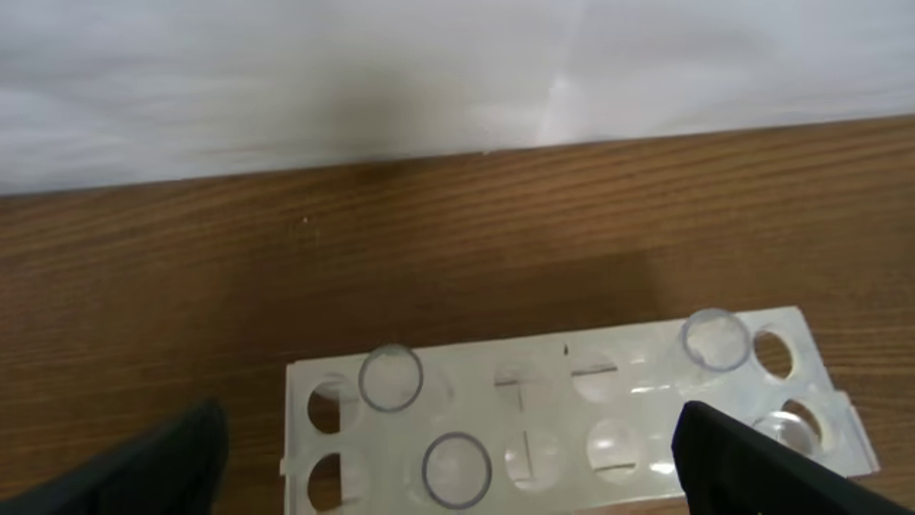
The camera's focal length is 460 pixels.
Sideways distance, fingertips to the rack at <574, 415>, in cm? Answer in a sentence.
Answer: Relative to the jaws, the side-to-side position of the rack is 3.9 cm right.
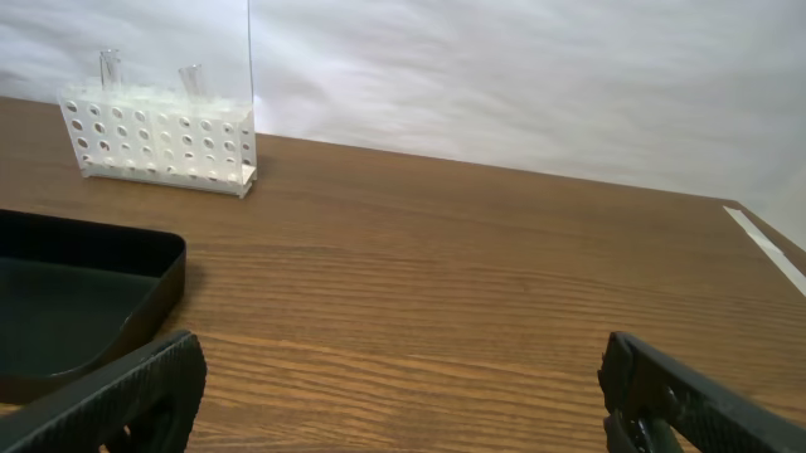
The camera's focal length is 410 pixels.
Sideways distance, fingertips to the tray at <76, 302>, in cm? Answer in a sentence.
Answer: Relative to the jaws, the side-to-side position of the tray at <76, 302> is 25.2 cm left.
